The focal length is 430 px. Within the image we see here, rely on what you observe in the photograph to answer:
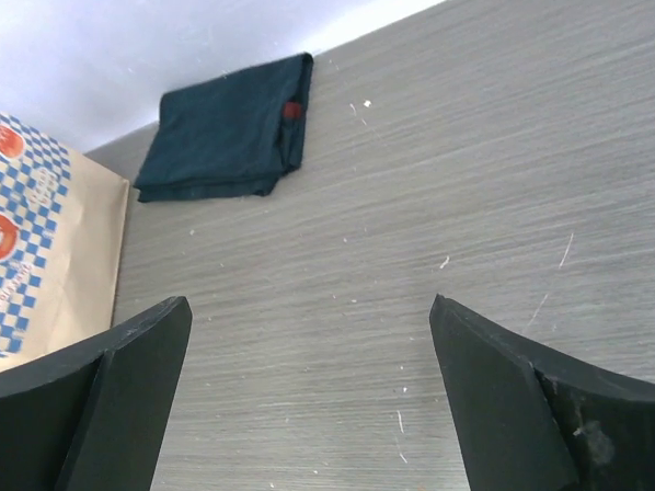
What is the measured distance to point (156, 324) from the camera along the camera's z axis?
0.385 ft

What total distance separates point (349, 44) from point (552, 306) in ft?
1.25

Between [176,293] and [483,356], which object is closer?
[483,356]

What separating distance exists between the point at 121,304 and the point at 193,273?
123 mm

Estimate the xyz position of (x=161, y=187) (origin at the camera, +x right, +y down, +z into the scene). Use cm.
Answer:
(-21.8, -7.5, 55.9)

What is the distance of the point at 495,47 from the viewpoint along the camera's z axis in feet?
1.41

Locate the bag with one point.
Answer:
(21, 224)

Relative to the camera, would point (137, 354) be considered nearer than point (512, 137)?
Yes

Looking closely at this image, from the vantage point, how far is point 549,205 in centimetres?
35.1

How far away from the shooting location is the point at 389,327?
37.3 cm

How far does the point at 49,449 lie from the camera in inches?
2.78

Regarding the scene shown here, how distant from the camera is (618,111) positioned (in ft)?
1.16

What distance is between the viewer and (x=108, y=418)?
9.1 cm

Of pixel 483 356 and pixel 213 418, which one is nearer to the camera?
pixel 483 356

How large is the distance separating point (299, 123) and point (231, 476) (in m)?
0.38

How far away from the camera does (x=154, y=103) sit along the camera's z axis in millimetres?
653

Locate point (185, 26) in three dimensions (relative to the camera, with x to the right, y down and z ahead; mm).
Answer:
(-179, -275, 540)

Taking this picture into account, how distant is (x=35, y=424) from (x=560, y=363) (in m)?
0.10
